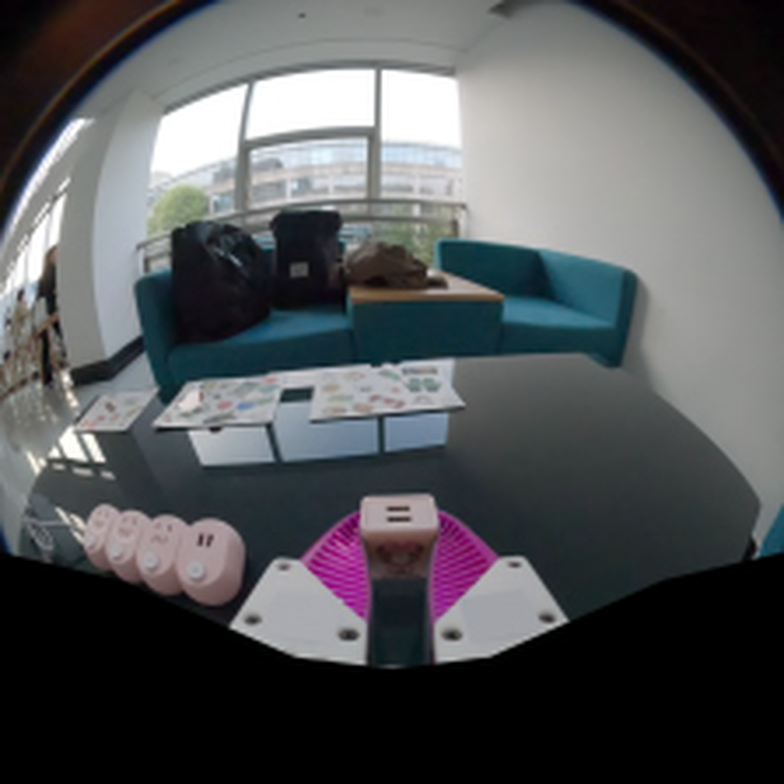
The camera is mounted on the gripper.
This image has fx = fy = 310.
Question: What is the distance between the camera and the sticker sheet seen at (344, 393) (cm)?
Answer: 44.5 cm

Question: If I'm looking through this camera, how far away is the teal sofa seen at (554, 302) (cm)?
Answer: 132.2 cm

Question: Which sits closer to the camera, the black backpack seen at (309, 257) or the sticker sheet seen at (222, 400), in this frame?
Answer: the sticker sheet

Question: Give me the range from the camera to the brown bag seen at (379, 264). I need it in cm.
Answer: 87.2 cm

